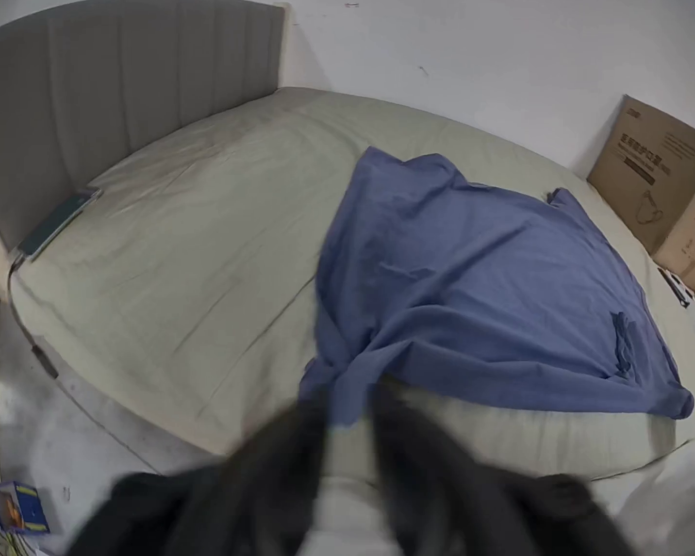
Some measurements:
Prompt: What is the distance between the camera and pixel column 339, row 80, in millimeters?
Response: 970 mm

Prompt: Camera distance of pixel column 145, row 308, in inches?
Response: 8.4 in

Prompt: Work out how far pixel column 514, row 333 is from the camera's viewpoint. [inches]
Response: 9.7 in

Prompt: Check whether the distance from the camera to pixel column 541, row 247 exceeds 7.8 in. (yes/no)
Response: Yes

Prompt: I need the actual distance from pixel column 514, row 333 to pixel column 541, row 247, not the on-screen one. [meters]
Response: 0.245 m

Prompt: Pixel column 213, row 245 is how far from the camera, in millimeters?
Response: 284 mm

